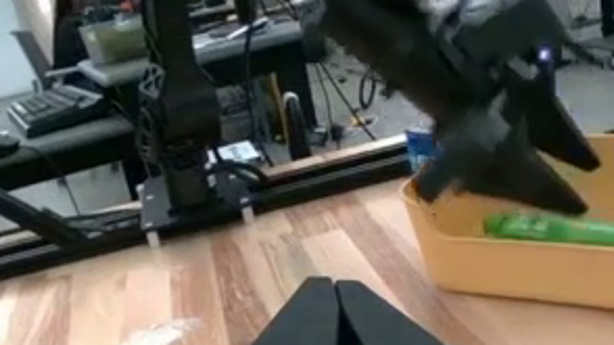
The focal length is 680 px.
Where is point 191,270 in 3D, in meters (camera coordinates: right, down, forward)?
(-0.114, 0.096, 0.659)

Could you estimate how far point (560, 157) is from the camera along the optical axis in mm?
483

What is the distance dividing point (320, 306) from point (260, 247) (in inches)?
23.24

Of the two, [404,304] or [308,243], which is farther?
[308,243]

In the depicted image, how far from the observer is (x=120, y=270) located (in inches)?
27.35

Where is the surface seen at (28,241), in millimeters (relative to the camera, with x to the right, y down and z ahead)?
(-328, 81, 781)

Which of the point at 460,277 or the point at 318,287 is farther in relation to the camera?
the point at 460,277

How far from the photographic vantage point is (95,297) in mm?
641

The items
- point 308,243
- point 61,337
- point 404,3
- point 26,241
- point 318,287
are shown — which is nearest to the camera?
point 318,287

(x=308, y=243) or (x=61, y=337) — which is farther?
(x=308, y=243)

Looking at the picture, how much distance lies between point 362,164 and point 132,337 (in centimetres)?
39.1

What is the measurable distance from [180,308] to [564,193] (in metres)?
0.326

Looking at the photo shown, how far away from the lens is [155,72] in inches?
27.33

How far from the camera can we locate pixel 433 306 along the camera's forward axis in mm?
503

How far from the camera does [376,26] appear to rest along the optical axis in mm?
426

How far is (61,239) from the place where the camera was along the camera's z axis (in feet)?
2.434

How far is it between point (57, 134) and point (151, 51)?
551mm

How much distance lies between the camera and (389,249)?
617 millimetres

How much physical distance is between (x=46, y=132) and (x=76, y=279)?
1.894ft

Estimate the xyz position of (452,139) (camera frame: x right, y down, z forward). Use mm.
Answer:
(80, -18, 383)

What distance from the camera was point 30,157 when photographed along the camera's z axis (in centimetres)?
110.5

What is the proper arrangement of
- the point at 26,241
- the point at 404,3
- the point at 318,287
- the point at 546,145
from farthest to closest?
the point at 26,241
the point at 546,145
the point at 404,3
the point at 318,287

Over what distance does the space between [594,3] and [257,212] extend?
4.531 metres
